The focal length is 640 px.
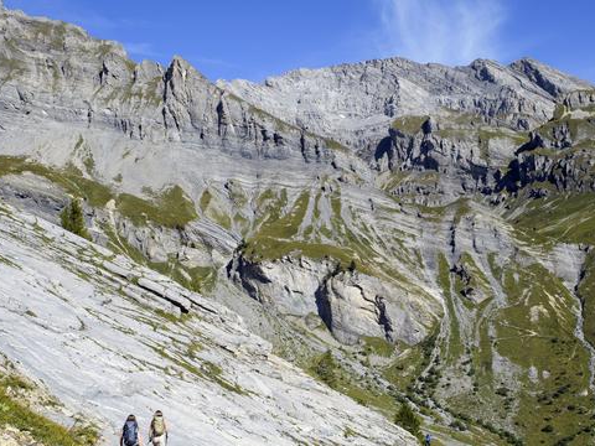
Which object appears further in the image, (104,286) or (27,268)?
(104,286)

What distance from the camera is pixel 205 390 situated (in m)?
55.2

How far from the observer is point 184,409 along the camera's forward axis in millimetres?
46266

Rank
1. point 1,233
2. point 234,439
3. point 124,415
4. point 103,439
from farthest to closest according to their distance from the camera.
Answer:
point 1,233 > point 234,439 > point 124,415 > point 103,439

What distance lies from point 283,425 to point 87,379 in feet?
75.9

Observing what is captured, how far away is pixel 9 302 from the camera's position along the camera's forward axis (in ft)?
159

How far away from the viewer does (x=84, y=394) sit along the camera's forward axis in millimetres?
38135

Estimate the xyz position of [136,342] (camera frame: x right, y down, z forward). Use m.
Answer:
(-14.75, 10.99, 58.62)

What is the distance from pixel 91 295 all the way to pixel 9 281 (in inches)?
576

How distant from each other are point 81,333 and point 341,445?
91.5 ft

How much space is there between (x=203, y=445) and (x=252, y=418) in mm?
15966

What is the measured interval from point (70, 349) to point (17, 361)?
33.2 feet

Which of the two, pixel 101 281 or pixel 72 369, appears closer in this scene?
pixel 72 369

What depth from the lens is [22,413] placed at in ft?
91.6

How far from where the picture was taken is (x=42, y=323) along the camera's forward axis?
48.3 meters

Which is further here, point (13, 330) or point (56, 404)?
point (13, 330)

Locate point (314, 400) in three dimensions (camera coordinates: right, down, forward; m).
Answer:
(2.05, 21.89, 78.43)

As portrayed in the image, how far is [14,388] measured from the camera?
102 feet

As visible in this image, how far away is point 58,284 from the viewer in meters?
65.1

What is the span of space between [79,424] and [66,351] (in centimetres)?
1323

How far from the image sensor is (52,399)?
109 feet

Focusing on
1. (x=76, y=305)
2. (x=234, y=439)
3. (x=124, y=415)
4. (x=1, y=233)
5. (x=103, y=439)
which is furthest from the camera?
(x=1, y=233)

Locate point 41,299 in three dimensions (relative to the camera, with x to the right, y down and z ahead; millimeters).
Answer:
(-22065, 6568, 55032)
